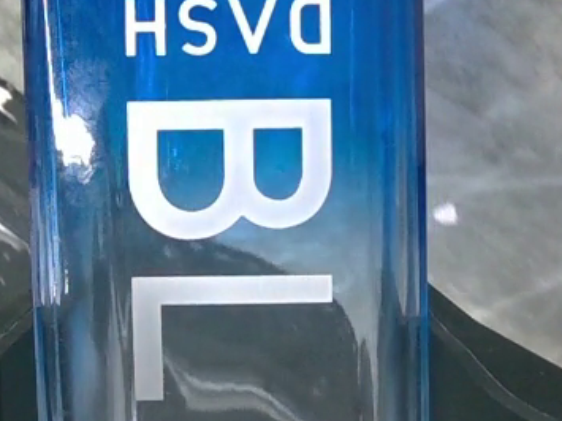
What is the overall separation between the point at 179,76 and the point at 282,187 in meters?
0.022

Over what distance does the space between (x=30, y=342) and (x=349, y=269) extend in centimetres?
4.9

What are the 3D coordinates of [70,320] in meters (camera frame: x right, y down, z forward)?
(-0.032, 0.017, 0.103)

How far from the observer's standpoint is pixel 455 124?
0.280 metres

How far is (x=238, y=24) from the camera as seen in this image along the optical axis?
9.9 centimetres

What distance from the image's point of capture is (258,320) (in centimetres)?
10.1

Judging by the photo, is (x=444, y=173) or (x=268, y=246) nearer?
(x=268, y=246)

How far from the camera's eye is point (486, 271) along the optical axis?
0.297 meters

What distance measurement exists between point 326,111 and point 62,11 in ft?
0.138

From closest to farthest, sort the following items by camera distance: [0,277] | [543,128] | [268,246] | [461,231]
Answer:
[268,246] < [543,128] < [461,231] < [0,277]

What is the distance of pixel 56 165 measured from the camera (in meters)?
0.102

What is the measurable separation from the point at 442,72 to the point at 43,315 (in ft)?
0.688

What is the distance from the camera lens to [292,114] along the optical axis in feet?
0.326

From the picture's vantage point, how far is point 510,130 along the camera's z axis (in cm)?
27.6

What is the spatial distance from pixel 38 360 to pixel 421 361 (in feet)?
0.193

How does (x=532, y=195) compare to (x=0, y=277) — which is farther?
(x=0, y=277)

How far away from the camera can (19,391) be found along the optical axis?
9.9 cm

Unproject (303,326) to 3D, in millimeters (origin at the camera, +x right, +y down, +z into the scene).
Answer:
(3, 17, 101)

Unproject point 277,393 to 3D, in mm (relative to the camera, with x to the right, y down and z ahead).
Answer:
(-1, 27, 102)

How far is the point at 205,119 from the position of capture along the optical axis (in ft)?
0.327

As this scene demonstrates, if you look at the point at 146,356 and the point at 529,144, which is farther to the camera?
the point at 529,144

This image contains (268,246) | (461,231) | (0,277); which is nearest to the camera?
(268,246)
